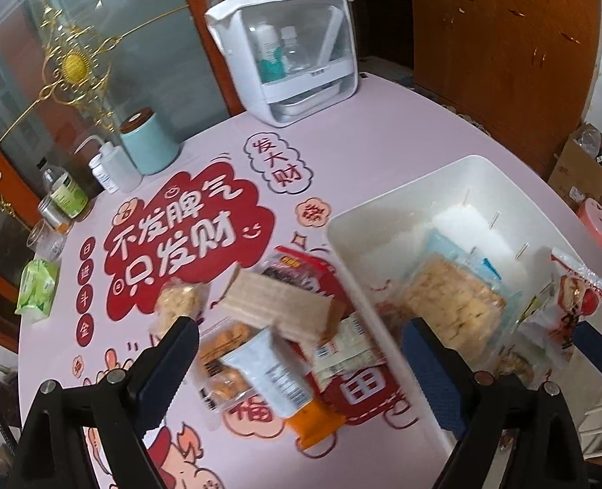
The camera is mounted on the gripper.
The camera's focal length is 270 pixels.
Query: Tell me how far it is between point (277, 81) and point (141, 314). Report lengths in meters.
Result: about 0.453 m
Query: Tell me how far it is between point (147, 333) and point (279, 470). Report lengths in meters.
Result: about 0.248 m
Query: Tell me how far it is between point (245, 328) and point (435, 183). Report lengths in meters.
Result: about 0.271 m
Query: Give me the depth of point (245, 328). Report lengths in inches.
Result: about 10.7 in
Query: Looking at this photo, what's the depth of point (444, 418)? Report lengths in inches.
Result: about 2.6 in
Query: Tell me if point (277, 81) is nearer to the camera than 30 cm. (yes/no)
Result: no
